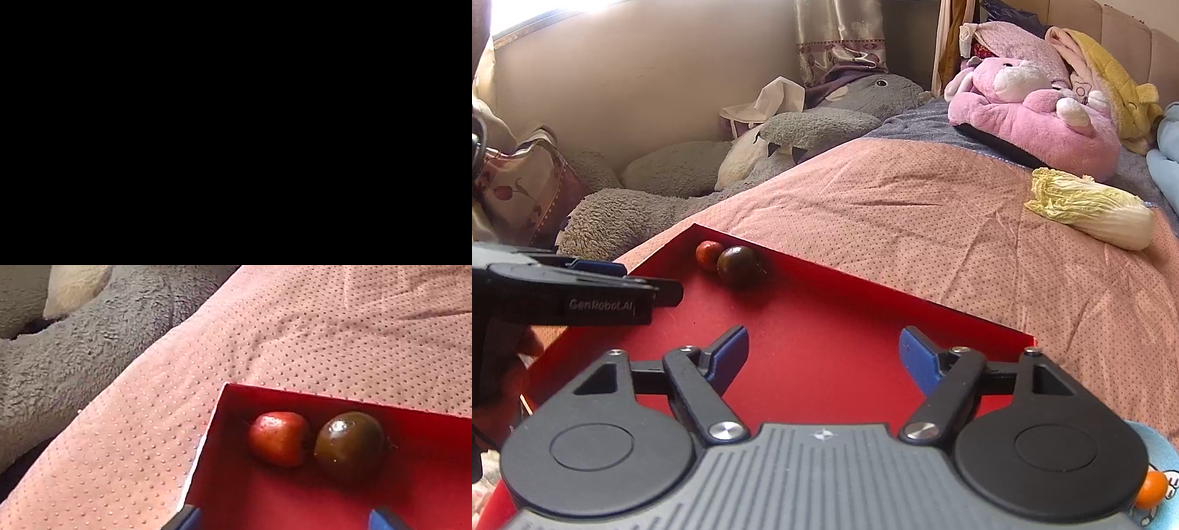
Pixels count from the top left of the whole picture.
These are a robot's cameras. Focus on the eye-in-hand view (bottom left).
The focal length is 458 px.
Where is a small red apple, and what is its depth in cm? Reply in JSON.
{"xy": [278, 437], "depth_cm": 23.1}
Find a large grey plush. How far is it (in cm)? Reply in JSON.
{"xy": [32, 347], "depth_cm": 64.4}
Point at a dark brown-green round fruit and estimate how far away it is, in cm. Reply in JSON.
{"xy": [350, 446], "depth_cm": 22.5}
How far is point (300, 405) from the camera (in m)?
0.247
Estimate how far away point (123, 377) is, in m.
0.317
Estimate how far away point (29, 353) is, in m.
0.634
